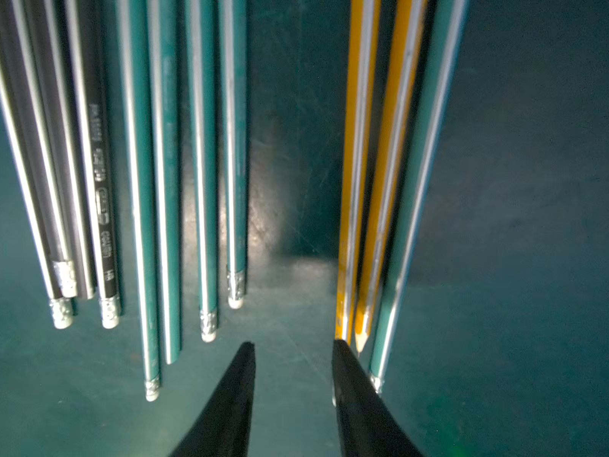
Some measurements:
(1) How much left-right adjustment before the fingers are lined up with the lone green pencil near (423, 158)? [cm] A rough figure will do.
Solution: right 4
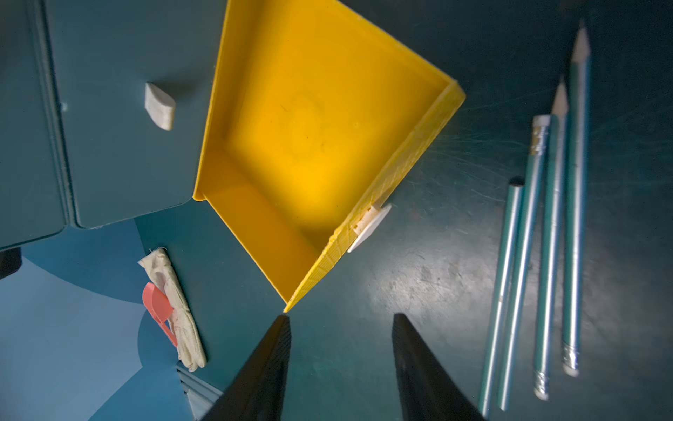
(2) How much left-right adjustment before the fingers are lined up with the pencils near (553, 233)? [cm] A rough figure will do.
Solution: right 12
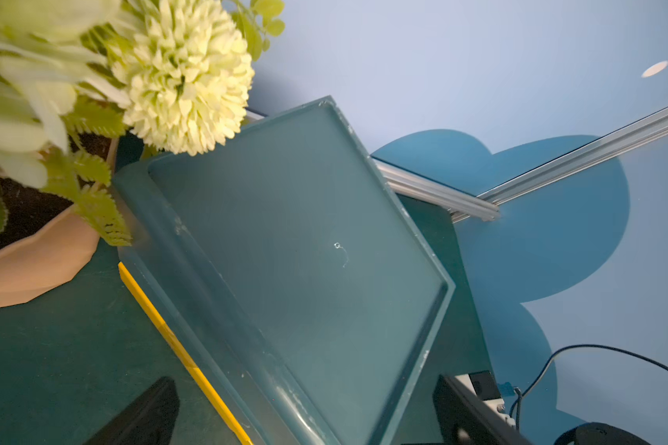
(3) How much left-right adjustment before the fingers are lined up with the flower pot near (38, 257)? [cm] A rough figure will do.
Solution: left 16
